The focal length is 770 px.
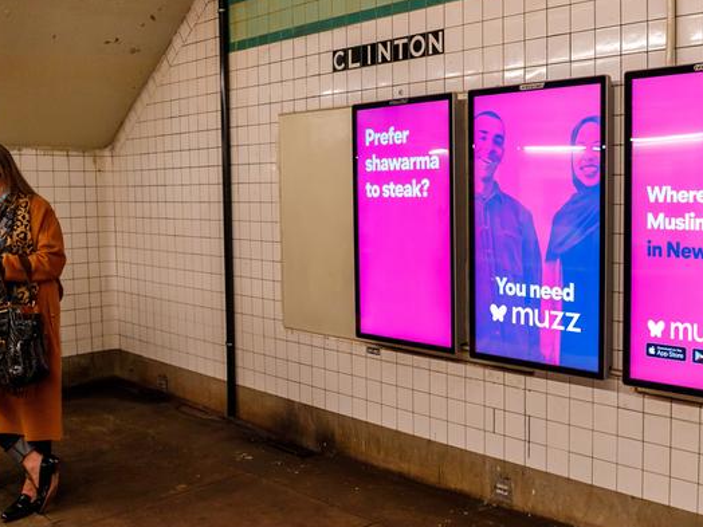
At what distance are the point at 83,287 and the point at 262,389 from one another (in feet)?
8.15

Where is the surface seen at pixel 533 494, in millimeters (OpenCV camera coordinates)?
(963, 1220, 4057)

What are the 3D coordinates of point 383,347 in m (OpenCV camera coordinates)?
(0.20, 0.52, 4.76)

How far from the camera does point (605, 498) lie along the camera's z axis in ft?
12.3

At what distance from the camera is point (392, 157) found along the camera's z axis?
4358 millimetres

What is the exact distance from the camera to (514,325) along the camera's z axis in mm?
3878

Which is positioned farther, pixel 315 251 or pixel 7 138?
pixel 7 138

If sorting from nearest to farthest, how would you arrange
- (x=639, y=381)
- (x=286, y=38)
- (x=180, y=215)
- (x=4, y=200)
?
(x=639, y=381) → (x=4, y=200) → (x=286, y=38) → (x=180, y=215)

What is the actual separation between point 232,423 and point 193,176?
197cm

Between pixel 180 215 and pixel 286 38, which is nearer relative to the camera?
pixel 286 38

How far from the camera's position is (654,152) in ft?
10.7

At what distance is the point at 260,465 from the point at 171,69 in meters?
3.35

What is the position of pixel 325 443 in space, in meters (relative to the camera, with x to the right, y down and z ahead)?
(-0.17, 1.21, 5.23)

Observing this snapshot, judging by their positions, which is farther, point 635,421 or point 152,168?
point 152,168

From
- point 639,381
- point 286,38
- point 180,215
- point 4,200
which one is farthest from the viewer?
point 180,215

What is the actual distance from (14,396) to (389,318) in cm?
209

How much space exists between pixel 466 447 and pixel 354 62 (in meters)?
2.42

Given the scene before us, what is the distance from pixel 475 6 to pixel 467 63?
0.30 meters

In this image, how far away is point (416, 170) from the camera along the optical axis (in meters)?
4.25

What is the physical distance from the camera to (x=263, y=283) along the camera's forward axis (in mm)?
5656

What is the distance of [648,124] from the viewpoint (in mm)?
3261

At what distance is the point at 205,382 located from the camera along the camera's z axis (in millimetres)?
6368

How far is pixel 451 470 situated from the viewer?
445cm
